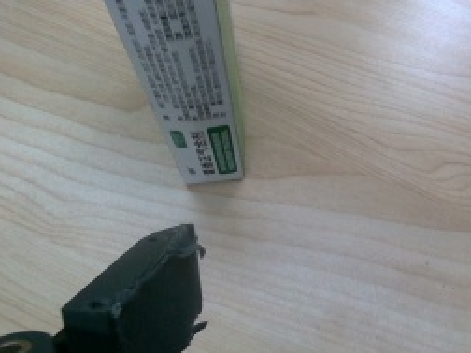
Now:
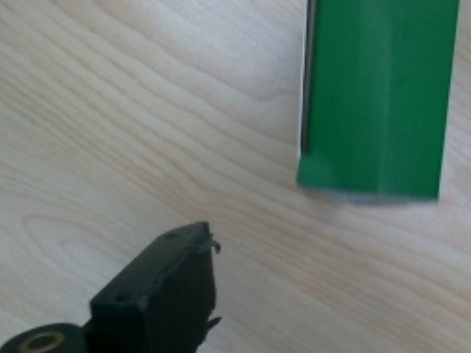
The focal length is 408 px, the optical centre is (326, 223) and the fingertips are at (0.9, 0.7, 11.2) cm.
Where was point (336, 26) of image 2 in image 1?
out of view
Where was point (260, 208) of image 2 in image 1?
[136, 211]
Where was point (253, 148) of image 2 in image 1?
[124, 154]
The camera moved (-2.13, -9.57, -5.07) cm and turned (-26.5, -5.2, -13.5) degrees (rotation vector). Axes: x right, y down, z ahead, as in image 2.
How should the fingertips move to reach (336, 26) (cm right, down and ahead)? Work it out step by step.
Same point in image 1: out of view, so can't triangulate
Depth ≈ 12.7 cm
Right of the camera = (x − centre x) × depth / focal length = (336 − 326) × 12.7 / 408 = 0.3 cm
Down from the camera = (y − centre y) × depth / focal length = (26 − 223) × 12.7 / 408 = -6.1 cm
Offset = (right, down, depth) − fingertips = (0.3, -6.1, 12.7) − (0.9, 0.7, 11.2) = (-0.6, -6.8, 1.5) cm
If I closed now, would that point be between the fingertips? no
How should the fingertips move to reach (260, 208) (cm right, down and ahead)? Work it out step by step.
Same point in image 1: (136, 211)
Lens distortion: small
Without the rotation = (136, 211) rotated by (26.5, 5.2, 13.5) degrees = (187, -38)
Shift in y = -38 − 208 = -246 px
Pixels from centre = -38 − 223 = -261 px
Depth = (focal length × move down − pixels from centre × move ahead) / shift = (408 × (-9.57) − (-261) × (-5.07)) / (-246) = (-3904.56 − 1323.27) / (-246) = -5227.83 / (-246) = 21.3 cm
Right of the camera = (x − centre x) × depth / focal length = (260 − 326) × 21.3 / 408 = -3.4 cm
Down from the camera = (y − centre y) × depth / focal length = (208 − 223) × 21.3 / 408 = -0.8 cm
Offset = (right, down, depth) − fingertips = (-3.4, -0.8, 21.3) − (0.9, 0.7, 11.2) = (-4.3, -1.5, 10.1) cm
If I closed now, would that point be between the fingertips? no
